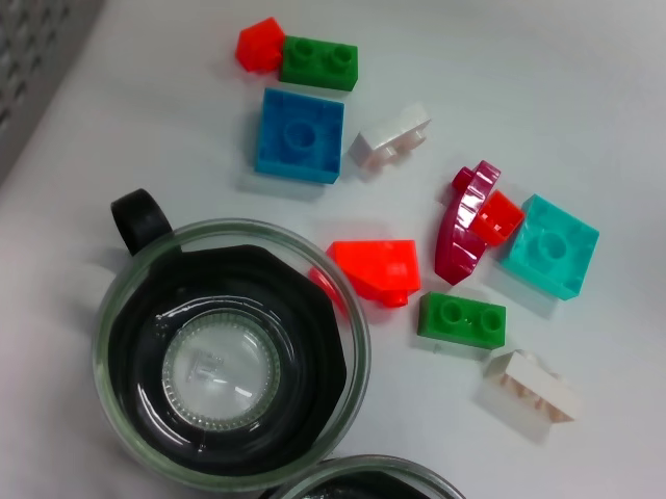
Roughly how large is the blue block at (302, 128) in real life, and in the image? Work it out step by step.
Physical size ≈ 3.3 cm
Endpoints: (295, 177), (307, 97)
Size in the image = sqrt((307 - 295)^2 + (177 - 97)^2) = 81 px
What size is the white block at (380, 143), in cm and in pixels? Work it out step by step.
Physical size ≈ 3.5 cm
Endpoints: (352, 158), (430, 118)
Size in the image = sqrt((430 - 352)^2 + (158 - 118)^2) = 88 px
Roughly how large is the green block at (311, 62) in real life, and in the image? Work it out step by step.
Physical size ≈ 3.0 cm
Endpoints: (284, 58), (357, 69)
Size in the image = sqrt((357 - 284)^2 + (69 - 58)^2) = 74 px
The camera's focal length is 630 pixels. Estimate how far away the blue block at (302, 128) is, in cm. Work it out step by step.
Distance = focal length * physical size / size in the image = 630 * 3.3 / 81 = 25.7 cm
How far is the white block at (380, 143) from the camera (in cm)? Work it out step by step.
Distance = focal length * physical size / size in the image = 630 * 3.5 / 88 = 25.1 cm
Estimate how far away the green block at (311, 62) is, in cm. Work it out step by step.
Distance = focal length * physical size / size in the image = 630 * 3.0 / 74 = 25.5 cm
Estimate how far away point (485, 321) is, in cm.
23.9
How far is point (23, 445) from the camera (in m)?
0.20
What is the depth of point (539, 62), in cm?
29.9
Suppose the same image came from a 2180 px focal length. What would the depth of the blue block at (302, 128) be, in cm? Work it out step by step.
Distance = focal length * physical size / size in the image = 2180 * 3.3 / 81 = 88.8 cm
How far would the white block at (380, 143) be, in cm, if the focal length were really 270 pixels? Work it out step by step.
Distance = focal length * physical size / size in the image = 270 * 3.5 / 88 = 10.7 cm
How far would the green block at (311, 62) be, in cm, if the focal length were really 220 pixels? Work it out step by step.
Distance = focal length * physical size / size in the image = 220 * 3.0 / 74 = 8.9 cm
